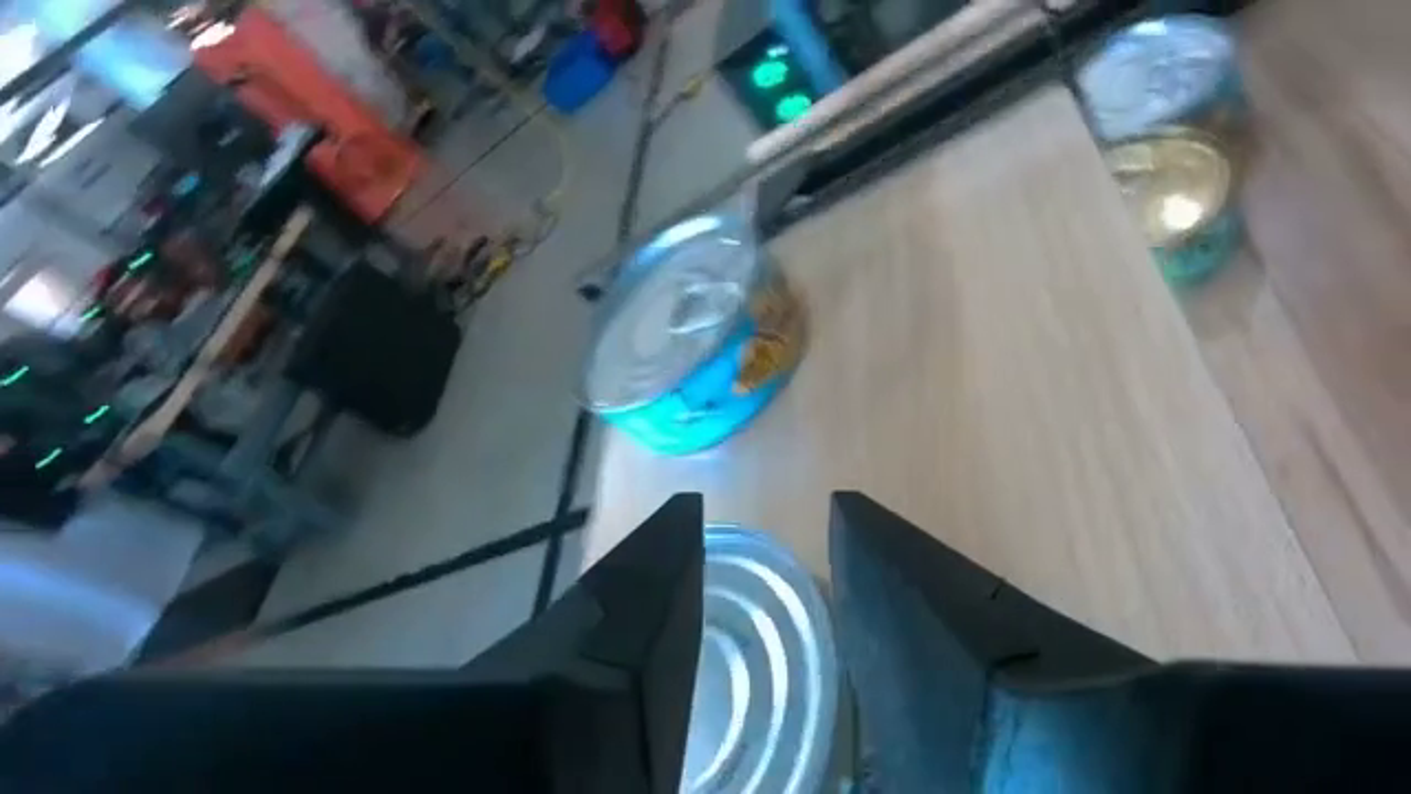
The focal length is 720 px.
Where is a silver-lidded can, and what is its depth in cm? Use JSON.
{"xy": [766, 746], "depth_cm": 13.3}
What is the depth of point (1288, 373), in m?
0.276
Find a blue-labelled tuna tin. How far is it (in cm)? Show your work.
Location: (697, 345)
Opposite edges: (609, 420), (768, 261)
Span in the image = √((768 - 609)² + (420 - 261)²) = 225 px
Real span ≈ 7.4 cm
Depth = focal length · real span / span in the image = 720 · 7.4 / 225 = 23.7 cm
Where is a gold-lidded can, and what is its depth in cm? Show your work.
Location: (1173, 168)
Opposite edges: (1155, 134), (1221, 264)
Span in the image = √((1221 - 1155)² + (264 - 134)²) = 146 px
Real span ≈ 7.0 cm
Depth = focal length · real span / span in the image = 720 · 7.0 / 146 = 34.5 cm
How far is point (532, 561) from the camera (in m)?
2.016
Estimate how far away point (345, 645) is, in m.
2.444
